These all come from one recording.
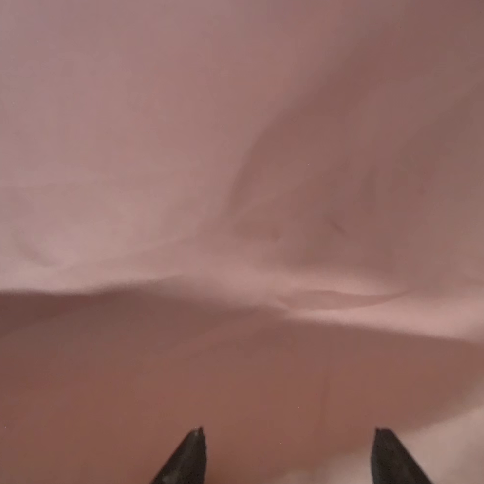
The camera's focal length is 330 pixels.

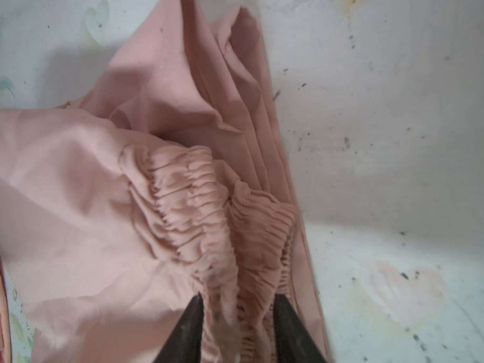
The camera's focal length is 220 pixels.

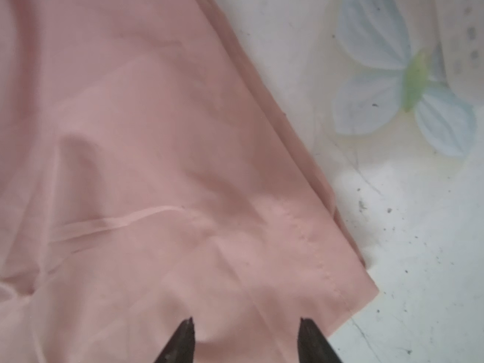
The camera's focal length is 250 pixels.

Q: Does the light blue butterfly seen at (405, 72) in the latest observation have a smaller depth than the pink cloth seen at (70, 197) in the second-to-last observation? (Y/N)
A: N
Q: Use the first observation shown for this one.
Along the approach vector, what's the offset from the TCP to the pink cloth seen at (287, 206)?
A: 5.7 centimeters
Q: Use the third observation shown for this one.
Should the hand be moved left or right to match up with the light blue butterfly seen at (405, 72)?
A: right
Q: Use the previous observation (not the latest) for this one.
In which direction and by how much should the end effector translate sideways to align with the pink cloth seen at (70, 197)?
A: left by 8.0 centimeters
